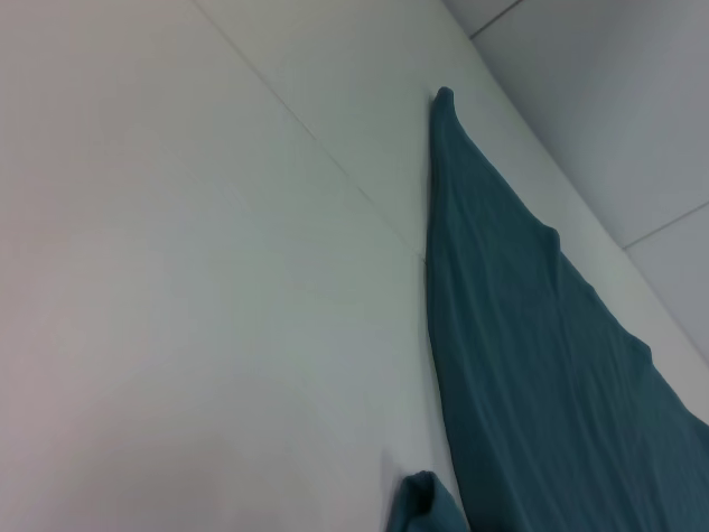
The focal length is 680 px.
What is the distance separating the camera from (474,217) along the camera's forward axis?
492mm

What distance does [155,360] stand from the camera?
0.629 feet

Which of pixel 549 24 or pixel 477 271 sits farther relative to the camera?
pixel 549 24

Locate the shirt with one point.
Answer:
(535,367)

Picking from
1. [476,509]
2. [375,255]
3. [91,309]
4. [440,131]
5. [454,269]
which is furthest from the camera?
[440,131]

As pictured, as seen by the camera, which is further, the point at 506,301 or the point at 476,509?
the point at 506,301

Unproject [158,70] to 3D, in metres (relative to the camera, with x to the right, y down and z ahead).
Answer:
(-0.077, -0.077, 0.271)

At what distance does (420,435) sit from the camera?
29.0cm

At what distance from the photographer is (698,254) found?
3.366 ft

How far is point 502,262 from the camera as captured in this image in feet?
1.65

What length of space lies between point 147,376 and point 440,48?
2.050 feet

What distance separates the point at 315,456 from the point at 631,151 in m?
0.85

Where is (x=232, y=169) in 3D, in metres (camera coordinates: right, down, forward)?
(-0.049, -0.039, 0.277)

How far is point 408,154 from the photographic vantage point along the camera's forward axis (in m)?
0.47

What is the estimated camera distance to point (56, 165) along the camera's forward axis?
20.0 centimetres

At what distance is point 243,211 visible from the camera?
0.27 meters

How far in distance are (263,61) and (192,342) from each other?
0.654 ft

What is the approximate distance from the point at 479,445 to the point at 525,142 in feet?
2.02
